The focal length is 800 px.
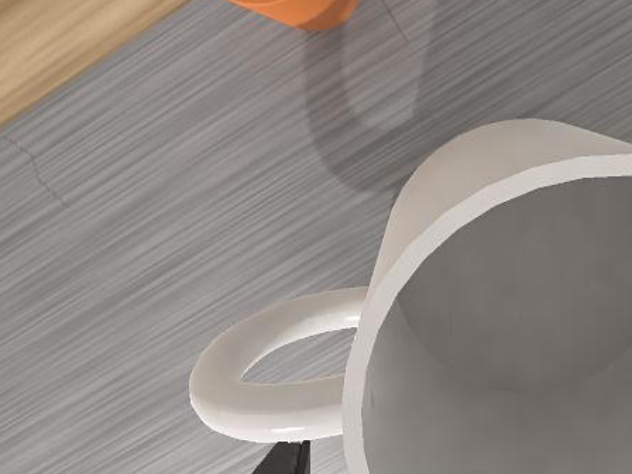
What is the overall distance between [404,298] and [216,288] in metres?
0.054

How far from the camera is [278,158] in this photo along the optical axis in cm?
22.1

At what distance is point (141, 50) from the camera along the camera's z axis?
0.725 feet

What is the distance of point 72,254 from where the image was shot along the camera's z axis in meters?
0.235

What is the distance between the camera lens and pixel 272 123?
220 millimetres

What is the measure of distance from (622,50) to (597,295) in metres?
0.066

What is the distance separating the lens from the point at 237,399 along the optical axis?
14.1 centimetres

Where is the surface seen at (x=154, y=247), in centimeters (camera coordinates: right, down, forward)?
(-4.6, 0.3, 23.1)

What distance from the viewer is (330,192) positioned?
0.221 metres

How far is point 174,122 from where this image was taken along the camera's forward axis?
22.3cm

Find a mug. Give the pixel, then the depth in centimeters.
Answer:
(576, 351), 21.6 centimeters

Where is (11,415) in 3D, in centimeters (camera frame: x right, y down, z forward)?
(-9.1, 5.3, 24.8)

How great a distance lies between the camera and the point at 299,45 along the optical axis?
21.5 centimetres
